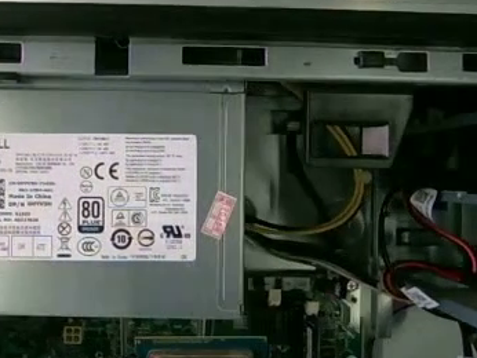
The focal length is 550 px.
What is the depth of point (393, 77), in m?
0.18
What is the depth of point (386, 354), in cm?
33.6
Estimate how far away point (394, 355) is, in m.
0.34
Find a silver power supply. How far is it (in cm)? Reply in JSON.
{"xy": [35, 200], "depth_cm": 18.3}
